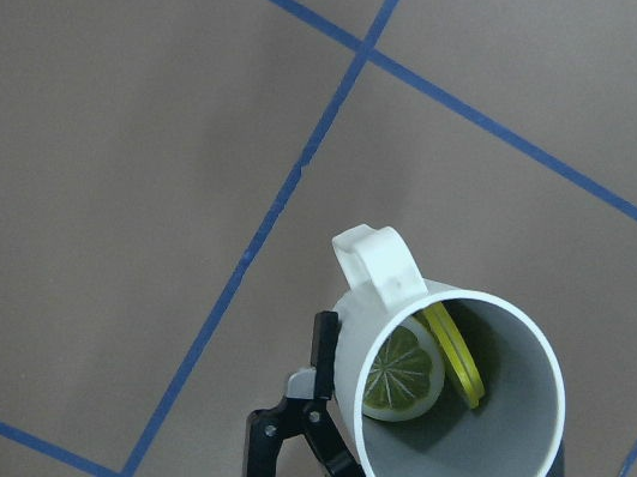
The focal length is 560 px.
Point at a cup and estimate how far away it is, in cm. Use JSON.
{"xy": [488, 321], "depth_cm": 25.9}
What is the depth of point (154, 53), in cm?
42.8
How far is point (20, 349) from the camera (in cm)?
43.7
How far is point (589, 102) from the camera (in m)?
0.480
